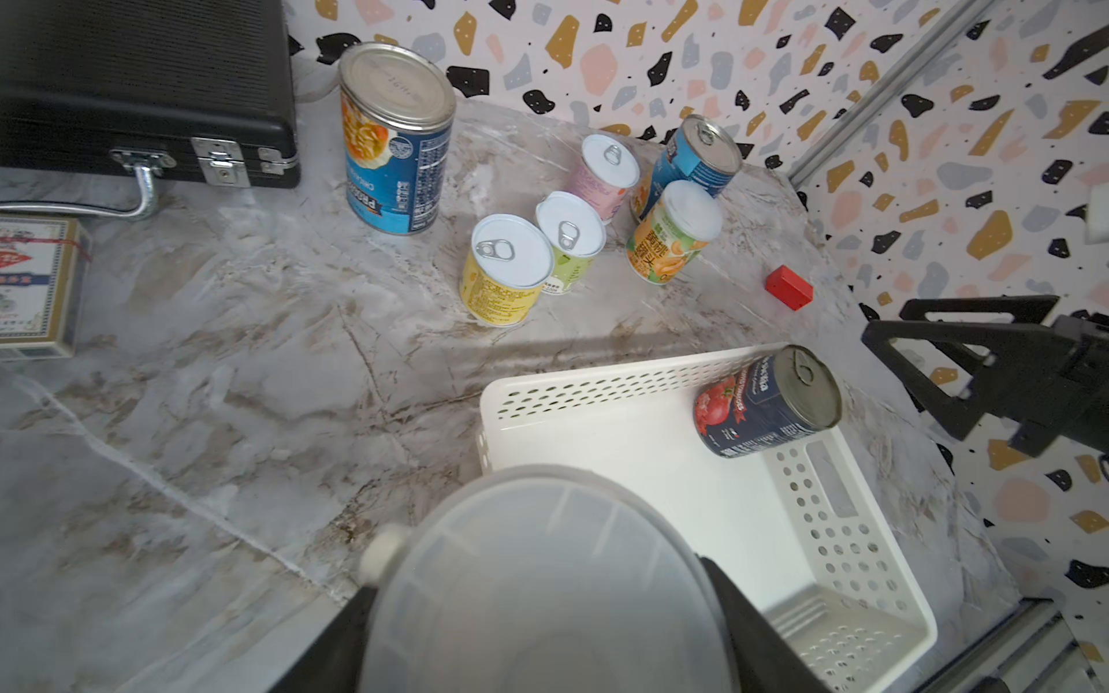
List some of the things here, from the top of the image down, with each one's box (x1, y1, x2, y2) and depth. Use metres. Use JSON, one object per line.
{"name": "blue tin can", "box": [340, 43, 455, 235], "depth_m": 0.285}
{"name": "blue tin can", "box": [630, 114, 742, 221], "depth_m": 0.431}
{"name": "pink can", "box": [565, 134, 640, 223], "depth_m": 0.438}
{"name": "yellow can", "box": [626, 180, 723, 285], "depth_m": 0.413}
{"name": "green can", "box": [535, 191, 606, 295], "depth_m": 0.377}
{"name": "yellow can", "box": [460, 214, 554, 327], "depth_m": 0.330}
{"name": "small red block", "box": [765, 265, 814, 311], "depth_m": 0.554}
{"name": "white plastic basket", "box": [478, 344, 936, 691], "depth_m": 0.399}
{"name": "blue tin can", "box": [694, 345, 842, 457], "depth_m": 0.323}

